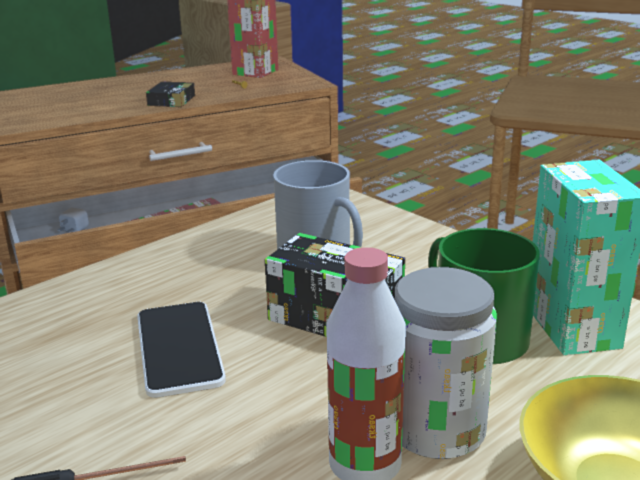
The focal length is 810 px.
Is the jar's width under 130 mm? -> Yes
How far away does the phone sit from the point where this was shot? -> 773 mm
what length is the jar -> 149 mm
From the camera, how far is the box seen at (585,255)? -> 721 mm
From the camera, how far is the jar? -> 594 mm
What distance is the bottle from the camera at? -> 571 mm
